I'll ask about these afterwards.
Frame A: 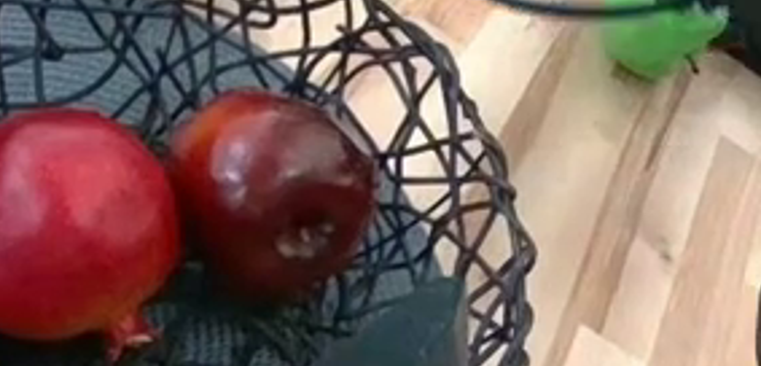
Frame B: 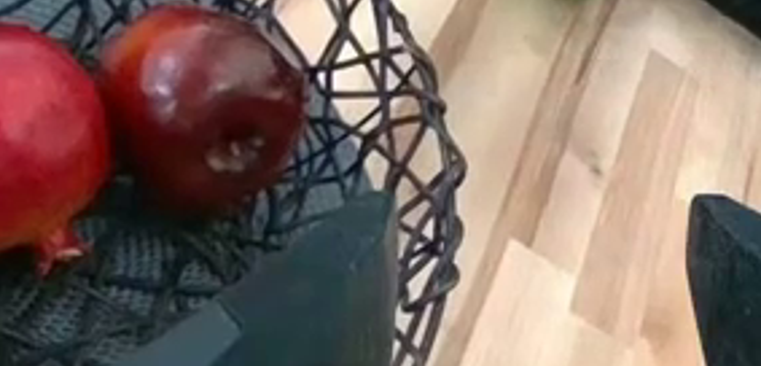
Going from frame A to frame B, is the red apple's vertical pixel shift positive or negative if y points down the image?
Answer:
Negative
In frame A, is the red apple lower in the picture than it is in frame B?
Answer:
Yes
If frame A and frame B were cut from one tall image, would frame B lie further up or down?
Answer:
Down
